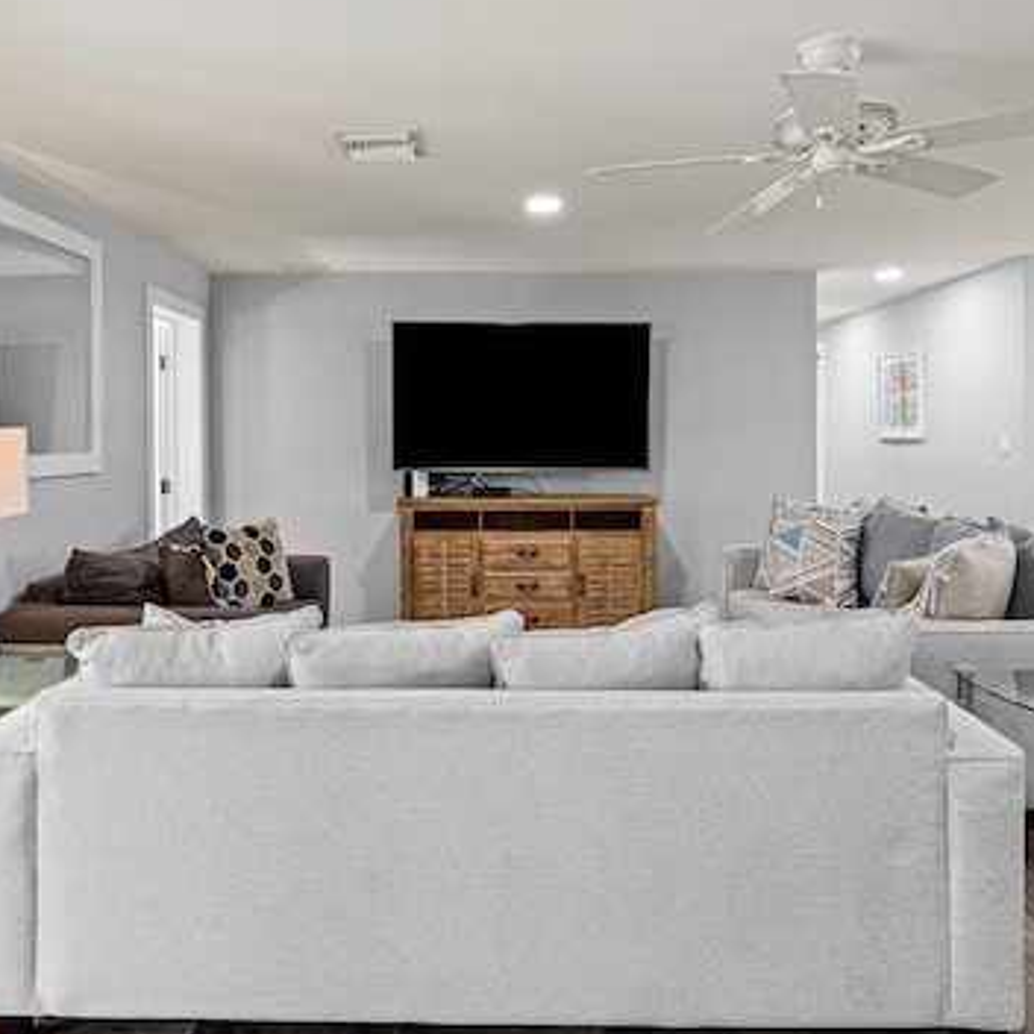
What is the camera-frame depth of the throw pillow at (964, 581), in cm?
365.8
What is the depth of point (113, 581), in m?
3.934
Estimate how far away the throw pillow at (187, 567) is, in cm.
415.2
